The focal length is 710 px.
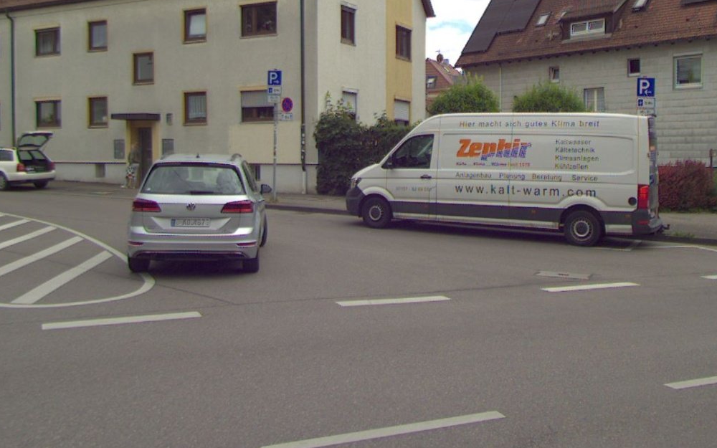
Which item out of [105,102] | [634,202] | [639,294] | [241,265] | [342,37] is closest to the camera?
[639,294]

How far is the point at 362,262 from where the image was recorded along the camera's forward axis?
10353mm

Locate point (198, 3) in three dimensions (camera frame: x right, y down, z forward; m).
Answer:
(-5.49, -7.30, 24.03)

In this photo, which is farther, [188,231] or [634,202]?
[634,202]

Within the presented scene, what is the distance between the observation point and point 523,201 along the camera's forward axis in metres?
14.0

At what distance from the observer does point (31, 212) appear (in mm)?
16155

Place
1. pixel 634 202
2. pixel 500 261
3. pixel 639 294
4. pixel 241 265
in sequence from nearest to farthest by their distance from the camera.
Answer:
1. pixel 639 294
2. pixel 241 265
3. pixel 500 261
4. pixel 634 202

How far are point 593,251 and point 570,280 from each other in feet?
9.79

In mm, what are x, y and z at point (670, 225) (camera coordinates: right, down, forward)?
(6607, 30, 14833)

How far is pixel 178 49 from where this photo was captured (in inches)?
966

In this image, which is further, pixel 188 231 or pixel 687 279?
pixel 687 279

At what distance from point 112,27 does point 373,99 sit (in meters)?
9.99

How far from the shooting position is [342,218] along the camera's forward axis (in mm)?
16116

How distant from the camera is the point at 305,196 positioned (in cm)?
1991

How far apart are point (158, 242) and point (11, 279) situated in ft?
5.63

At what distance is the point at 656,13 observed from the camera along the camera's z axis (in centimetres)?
2826

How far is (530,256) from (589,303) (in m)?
3.57

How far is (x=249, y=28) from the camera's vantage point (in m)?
23.1

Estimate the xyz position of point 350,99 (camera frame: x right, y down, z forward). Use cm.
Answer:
(-26, -414, 2427)

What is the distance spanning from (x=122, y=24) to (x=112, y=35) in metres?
0.67

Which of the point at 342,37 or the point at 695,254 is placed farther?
the point at 342,37

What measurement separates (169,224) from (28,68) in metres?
23.1

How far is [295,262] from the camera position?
1018 centimetres
